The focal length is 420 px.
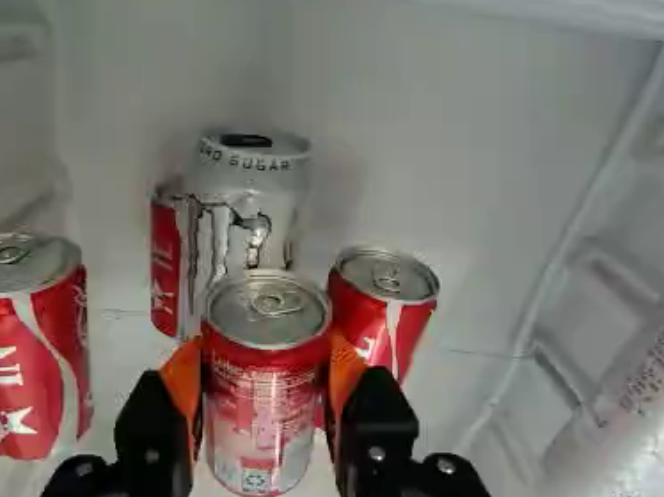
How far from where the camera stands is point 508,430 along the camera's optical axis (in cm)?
37.9

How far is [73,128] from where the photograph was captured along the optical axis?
0.265 m

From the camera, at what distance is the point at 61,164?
0.885ft

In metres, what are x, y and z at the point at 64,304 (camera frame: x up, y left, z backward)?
(-0.024, 0.114, -0.164)

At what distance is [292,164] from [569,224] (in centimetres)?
24.0

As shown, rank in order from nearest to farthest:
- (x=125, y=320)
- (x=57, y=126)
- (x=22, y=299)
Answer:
(x=22, y=299)
(x=57, y=126)
(x=125, y=320)

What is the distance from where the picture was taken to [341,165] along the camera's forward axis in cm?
30.4

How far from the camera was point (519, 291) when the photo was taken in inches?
14.25

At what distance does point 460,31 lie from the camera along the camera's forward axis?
281 mm

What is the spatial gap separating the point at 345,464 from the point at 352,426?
0.012 meters

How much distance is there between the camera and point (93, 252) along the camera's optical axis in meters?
0.298

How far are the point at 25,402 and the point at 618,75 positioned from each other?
38.3cm

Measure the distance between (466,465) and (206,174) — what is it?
15.0 cm

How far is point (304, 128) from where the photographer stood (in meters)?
0.291

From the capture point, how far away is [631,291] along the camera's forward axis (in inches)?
12.02

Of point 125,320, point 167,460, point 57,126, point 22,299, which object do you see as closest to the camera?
point 167,460

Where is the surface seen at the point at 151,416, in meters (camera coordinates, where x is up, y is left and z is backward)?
(-0.053, 0.057, -0.123)

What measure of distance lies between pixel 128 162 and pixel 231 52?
10.0 cm

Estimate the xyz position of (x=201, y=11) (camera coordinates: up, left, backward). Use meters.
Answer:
(0.141, 0.079, -0.255)

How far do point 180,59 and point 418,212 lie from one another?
0.192 meters

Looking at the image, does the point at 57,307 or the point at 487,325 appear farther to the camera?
the point at 487,325

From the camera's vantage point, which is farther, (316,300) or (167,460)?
(316,300)

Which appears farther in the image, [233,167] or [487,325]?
[487,325]
